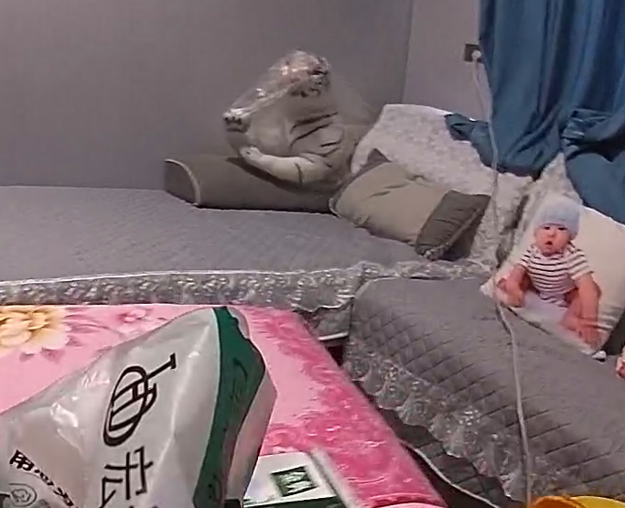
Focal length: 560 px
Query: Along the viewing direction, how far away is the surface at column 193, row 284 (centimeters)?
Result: Looks like 117.8 centimeters.
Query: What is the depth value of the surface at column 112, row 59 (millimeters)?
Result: The camera is 1856 millimeters from the surface at column 112, row 59.
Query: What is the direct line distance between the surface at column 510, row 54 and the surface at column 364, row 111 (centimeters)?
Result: Around 68.1 centimeters.
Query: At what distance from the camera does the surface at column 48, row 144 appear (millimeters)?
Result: Around 1809 millimeters.
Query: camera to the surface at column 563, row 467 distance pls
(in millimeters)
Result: Close to 899 millimeters.
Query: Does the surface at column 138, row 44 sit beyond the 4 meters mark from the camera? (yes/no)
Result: No
